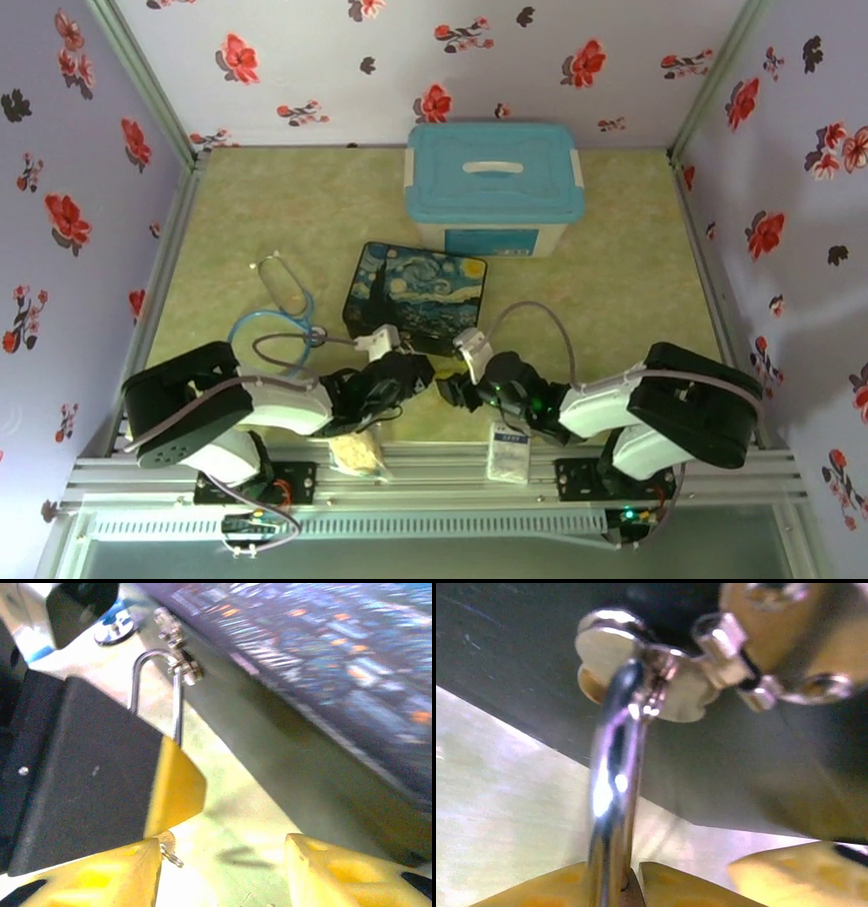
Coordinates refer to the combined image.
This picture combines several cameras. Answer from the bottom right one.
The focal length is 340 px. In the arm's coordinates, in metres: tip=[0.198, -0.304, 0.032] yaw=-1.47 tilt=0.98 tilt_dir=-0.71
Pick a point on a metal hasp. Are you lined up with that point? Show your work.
Metal hasp: pixel (784, 618)
Spot straight below the gripper: (572, 849)
Error right in the picture ≈ -0.031 m, after correcting for the viewing angle (in raw pixels, the point is right of the landing spot)
Error up in the picture ≈ 0.040 m
Picture right, in the arm's axes = (cos(yaw), sin(yaw)) = (cos(-1.47), sin(-1.47)) = (0.101, -0.995)
Picture up, in the arm's axes = (-sin(yaw), cos(yaw)) = (0.995, 0.101)
Move = error right · picture right + error up · picture up = -0.031 · (0.101, -0.995) + 0.040 · (0.995, 0.101) = (0.037, 0.035) m
Goal = tip + move = (0.198, -0.304) + (0.037, 0.035) = (0.235, -0.269) m
Distance to move = √(0.037² + 0.035²) = 0.051 m
Lined up (within 0.02 m)? 0.051 ≥ 0.02, so no
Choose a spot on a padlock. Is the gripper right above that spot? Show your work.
Padlock: pixel (615, 780)
Spot straight below the gripper: (572, 849)
Error right in the picture ≈ -0.030 m, after correcting for the viewing angle (in raw pixels, the point is right of the landing spot)
Error up in the picture ≈ 0.021 m
Picture right, in the arm's axes = (cos(yaw), sin(yaw)) = (cos(-1.47), sin(-1.47)) = (0.101, -0.995)
Picture up, in the arm's axes = (-sin(yaw), cos(yaw)) = (0.995, 0.101)
Move = error right · picture right + error up · picture up = -0.030 · (0.101, -0.995) + 0.021 · (0.995, 0.101) = (0.018, 0.032) m
Goal = tip + move = (0.198, -0.304) + (0.018, 0.032) = (0.216, -0.272) m
Distance to move = √(0.018² + 0.032²) = 0.037 m
Lined up (within 0.02 m)? 0.037 ≥ 0.02, so no
